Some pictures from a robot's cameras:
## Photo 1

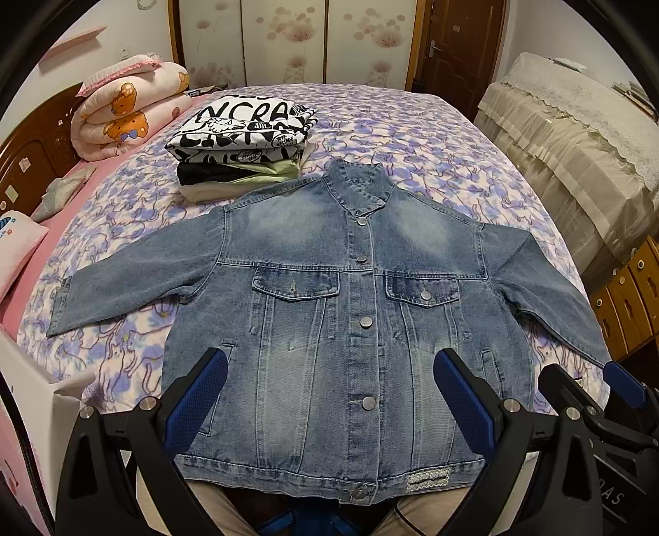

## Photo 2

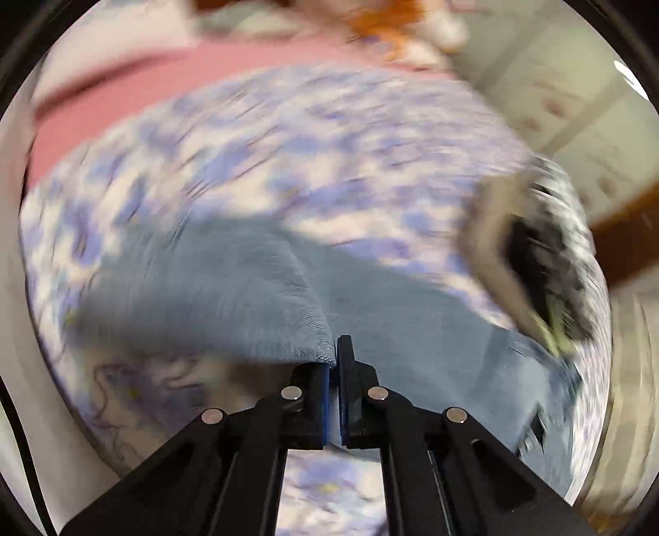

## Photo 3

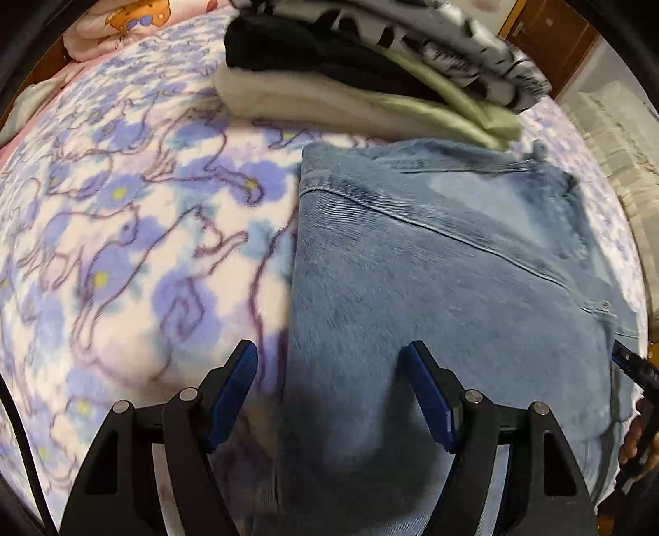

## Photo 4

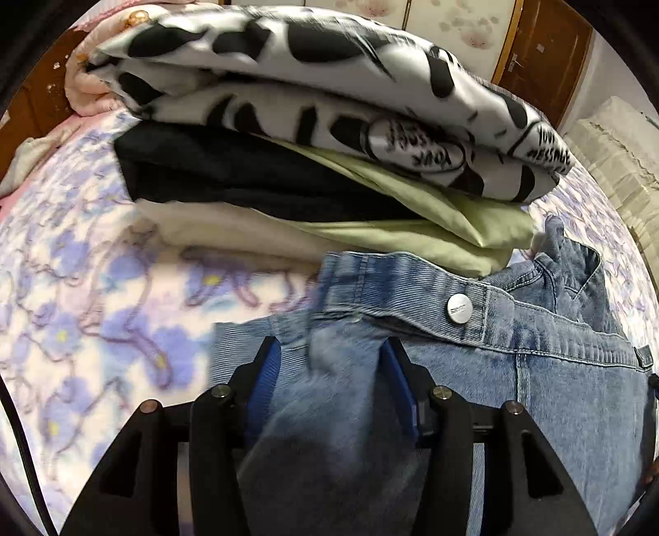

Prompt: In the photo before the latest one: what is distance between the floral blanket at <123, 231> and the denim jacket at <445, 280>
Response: approximately 20.4 cm

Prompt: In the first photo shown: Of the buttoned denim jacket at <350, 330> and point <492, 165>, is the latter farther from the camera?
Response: yes

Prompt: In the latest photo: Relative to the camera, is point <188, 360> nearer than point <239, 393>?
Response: no

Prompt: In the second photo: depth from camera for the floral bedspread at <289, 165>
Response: approximately 26.2 cm

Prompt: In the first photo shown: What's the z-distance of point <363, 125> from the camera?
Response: approximately 75.2 cm

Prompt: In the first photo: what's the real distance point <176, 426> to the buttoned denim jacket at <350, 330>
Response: approximately 27.4 cm

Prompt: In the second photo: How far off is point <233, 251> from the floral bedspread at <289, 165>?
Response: approximately 12.6 cm

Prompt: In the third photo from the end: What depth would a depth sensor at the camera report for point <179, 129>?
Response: approximately 22.7 cm

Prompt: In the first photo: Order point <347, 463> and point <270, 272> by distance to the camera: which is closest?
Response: point <347, 463>

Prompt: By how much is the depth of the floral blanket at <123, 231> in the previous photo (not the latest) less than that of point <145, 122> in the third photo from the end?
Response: 8.6 cm

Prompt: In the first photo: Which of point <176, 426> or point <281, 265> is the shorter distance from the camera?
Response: point <176, 426>

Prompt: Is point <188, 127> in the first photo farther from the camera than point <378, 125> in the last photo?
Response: yes

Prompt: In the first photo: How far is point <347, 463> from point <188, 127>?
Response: approximately 64.9 cm

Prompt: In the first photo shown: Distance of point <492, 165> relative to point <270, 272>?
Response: approximately 75.0 cm

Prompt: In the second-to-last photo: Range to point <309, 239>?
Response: approximately 13.2 cm

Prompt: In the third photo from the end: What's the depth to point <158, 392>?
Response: approximately 14.6 cm

